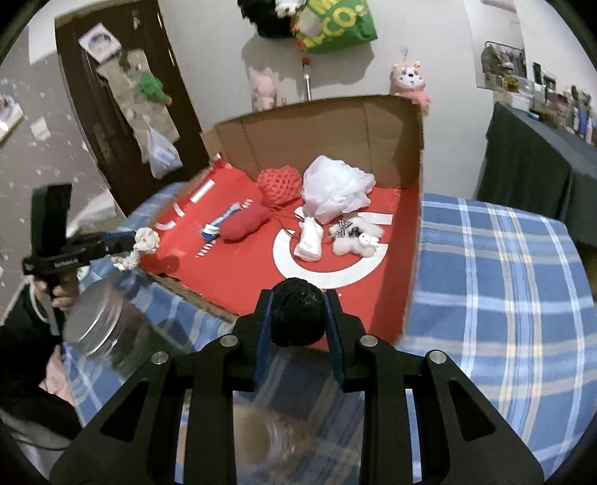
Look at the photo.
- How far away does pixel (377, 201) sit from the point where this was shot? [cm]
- 30.5cm.
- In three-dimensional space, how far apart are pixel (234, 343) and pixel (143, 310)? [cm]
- 27.2cm.
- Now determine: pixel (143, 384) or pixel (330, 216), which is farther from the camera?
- Pixel (330, 216).
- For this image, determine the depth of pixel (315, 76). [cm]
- 94.4cm.
